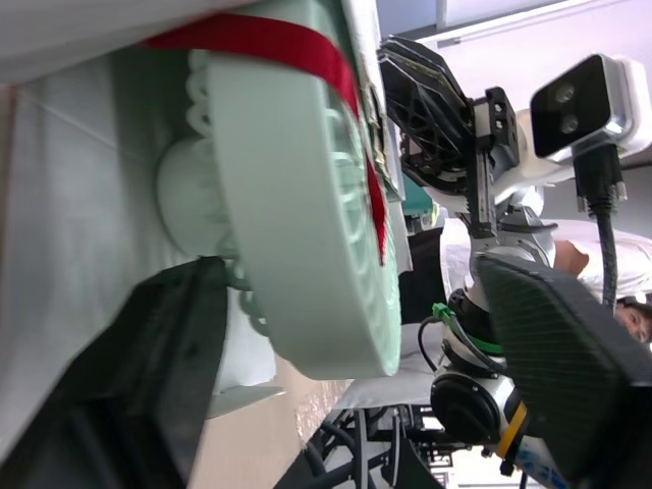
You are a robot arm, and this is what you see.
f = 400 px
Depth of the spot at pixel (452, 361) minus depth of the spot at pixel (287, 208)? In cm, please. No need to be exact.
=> Approximately 27 cm
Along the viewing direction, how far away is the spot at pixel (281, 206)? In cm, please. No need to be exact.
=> Approximately 7 cm
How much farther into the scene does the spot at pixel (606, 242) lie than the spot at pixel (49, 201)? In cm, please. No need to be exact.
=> Approximately 10 cm
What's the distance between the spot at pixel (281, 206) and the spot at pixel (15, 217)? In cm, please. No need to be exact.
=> Approximately 6 cm
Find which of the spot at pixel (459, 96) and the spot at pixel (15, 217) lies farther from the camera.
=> The spot at pixel (459, 96)
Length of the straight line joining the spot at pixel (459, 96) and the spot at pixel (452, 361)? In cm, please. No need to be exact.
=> Approximately 23 cm
